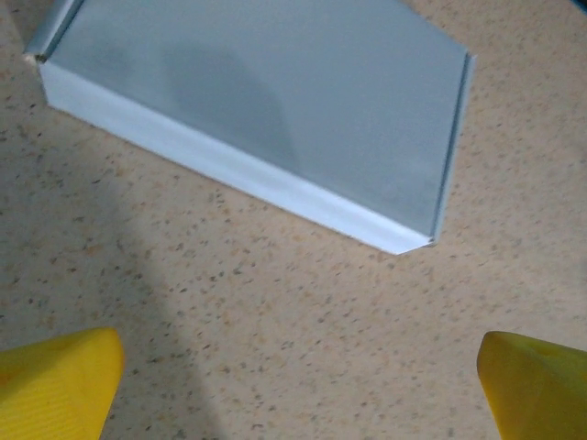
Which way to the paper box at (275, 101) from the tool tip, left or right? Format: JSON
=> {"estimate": "left"}
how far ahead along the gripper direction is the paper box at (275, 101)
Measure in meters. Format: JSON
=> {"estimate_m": 0.107}
